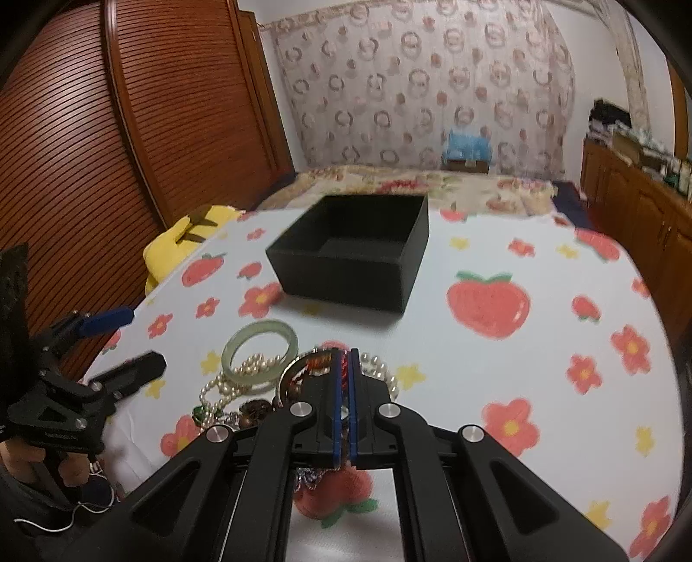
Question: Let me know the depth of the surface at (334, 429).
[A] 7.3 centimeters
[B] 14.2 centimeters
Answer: [A]

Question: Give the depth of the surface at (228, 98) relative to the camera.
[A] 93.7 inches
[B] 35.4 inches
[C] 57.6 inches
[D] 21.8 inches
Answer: [B]

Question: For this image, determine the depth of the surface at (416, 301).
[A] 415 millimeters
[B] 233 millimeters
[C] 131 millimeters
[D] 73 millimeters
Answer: [B]

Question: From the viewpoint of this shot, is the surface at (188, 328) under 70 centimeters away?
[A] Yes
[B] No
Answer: [A]

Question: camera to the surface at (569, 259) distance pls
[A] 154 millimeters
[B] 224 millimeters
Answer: [B]

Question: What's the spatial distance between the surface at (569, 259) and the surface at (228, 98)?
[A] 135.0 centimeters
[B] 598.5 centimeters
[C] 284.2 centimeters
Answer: [A]

